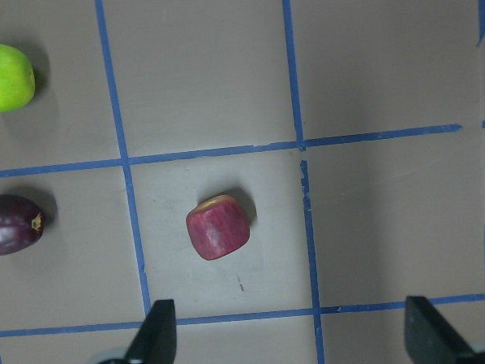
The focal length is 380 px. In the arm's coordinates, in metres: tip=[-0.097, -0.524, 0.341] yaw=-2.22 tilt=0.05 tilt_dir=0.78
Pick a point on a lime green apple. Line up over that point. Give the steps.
Lime green apple: at (15, 77)
Where the gripper would land: (282, 185)
Gap right in the picture: about -0.311 m
Gap up in the picture: about 0.142 m
Picture right, in the arm's axes = (cos(yaw), sin(yaw)) = (cos(-2.22), sin(-2.22)) = (-0.605, -0.797)
Picture up, in the arm's axes = (-sin(yaw), cos(yaw)) = (0.797, -0.605)
Move = gap right * picture right + gap up * picture up = -0.311 * (-0.605, -0.797) + 0.142 * (0.797, -0.605) = (0.301, 0.162) m
Target = tip + move = (-0.097, -0.524) + (0.301, 0.162) = (0.204, -0.362) m
Distance to move = sqrt(0.301^2 + 0.162^2) = 0.342 m
Lined up already (within 0.02 m)? 0.342 >= 0.02, so no
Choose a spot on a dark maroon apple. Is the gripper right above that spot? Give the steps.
Dark maroon apple: at (217, 223)
Where the gripper would land: (282, 185)
Gap right in the picture: about -0.078 m
Gap up in the picture: about -0.036 m
Picture right, in the arm's axes = (cos(yaw), sin(yaw)) = (cos(-2.22), sin(-2.22)) = (-0.605, -0.797)
Picture up, in the arm's axes = (-sin(yaw), cos(yaw)) = (0.797, -0.605)
Move = gap right * picture right + gap up * picture up = -0.078 * (-0.605, -0.797) + (-0.036) * (0.797, -0.605) = (0.018, 0.084) m
Target = tip + move = (-0.097, -0.524) + (0.018, 0.084) = (-0.079, -0.440) m
Distance to move = sqrt(0.018^2 + 0.084^2) = 0.086 m
Lined up (within 0.02 m)? 0.086 >= 0.02, so no
